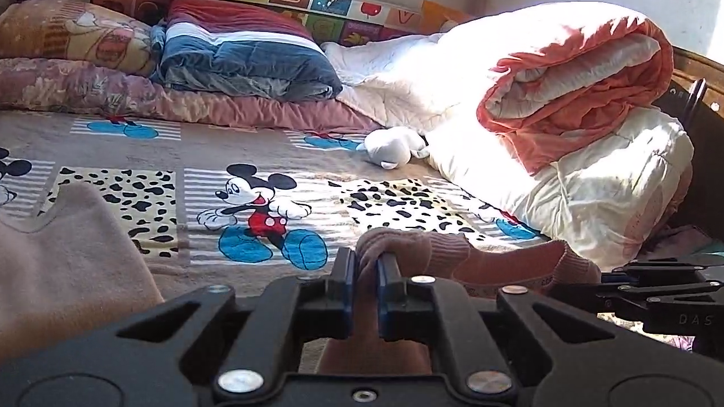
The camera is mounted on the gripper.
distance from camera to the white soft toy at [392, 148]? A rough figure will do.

approx. 1.08 metres

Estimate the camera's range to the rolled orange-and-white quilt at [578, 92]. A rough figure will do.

approx. 0.88 metres

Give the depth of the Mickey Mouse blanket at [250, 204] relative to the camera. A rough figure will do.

approx. 0.78 metres

